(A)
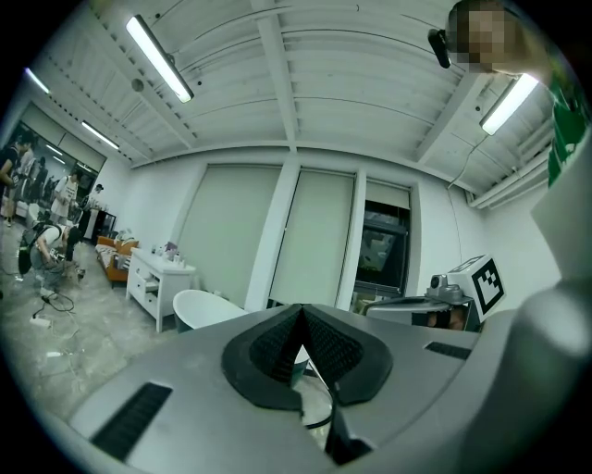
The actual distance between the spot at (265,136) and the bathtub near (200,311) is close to 2.35 metres.
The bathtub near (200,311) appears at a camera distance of 1.16 metres.
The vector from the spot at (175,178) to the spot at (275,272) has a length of 2.73 metres.
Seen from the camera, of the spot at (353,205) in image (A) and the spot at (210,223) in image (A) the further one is the spot at (210,223) in image (A).
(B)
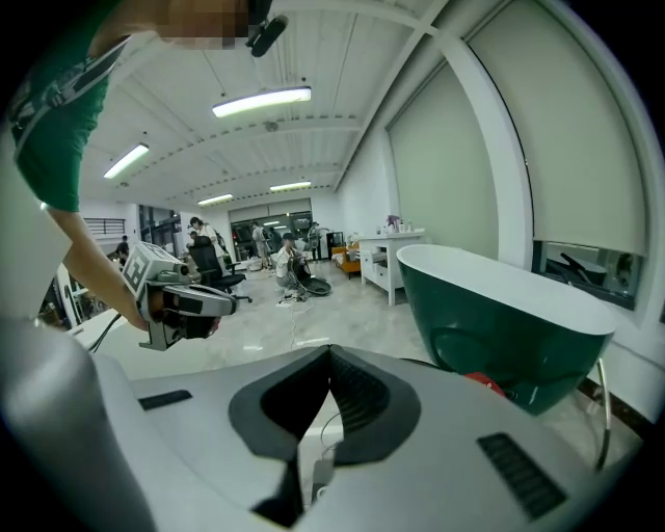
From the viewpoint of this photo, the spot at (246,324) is 1.58 metres away.
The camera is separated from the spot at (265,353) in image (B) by 1.09 metres.
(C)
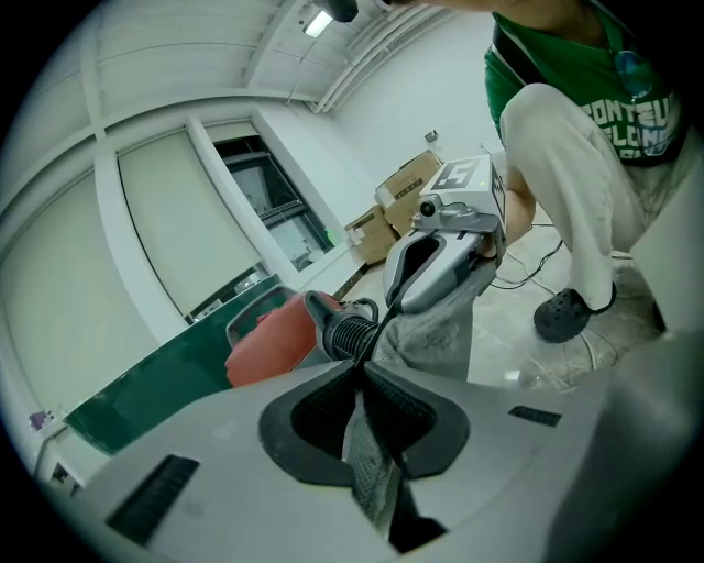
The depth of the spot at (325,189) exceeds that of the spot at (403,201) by 0.53 metres.
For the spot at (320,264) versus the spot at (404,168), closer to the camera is the spot at (404,168).
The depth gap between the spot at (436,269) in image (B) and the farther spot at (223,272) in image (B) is 1.20 metres.
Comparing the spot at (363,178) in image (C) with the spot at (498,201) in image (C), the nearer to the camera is the spot at (498,201) in image (C).
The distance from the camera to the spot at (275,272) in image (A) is 1.69 metres.
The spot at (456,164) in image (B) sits 1.11 metres from the camera.
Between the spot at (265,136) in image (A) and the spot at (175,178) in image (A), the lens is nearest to the spot at (265,136) in image (A).
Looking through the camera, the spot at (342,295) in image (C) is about 1.64 metres away.
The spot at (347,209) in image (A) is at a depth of 1.75 metres.
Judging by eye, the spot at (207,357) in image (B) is 1.01 metres from the camera.
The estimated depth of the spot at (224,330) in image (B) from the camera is 1.45 metres.
